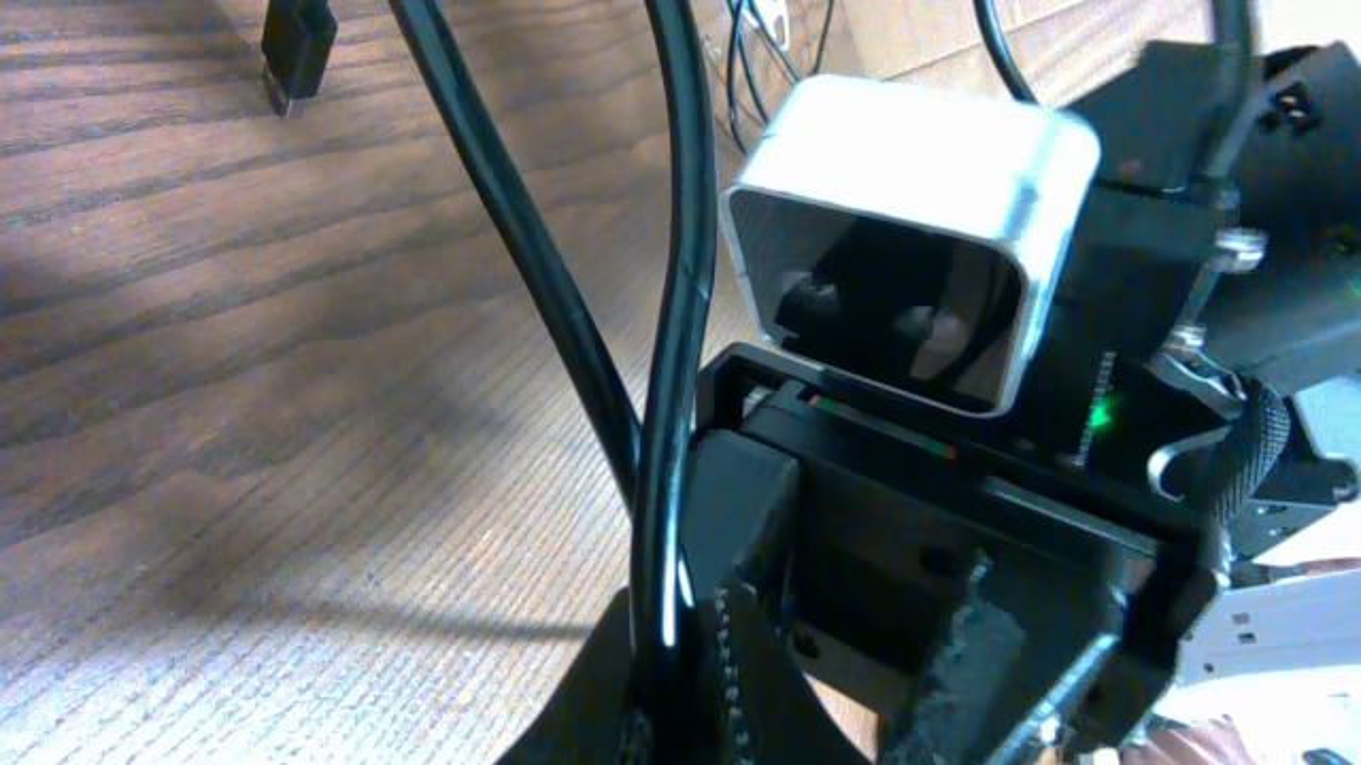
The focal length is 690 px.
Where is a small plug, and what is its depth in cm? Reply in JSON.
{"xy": [305, 43], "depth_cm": 16.2}
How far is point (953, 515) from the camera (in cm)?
11.8
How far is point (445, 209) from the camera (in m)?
0.21
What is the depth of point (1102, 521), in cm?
11.9
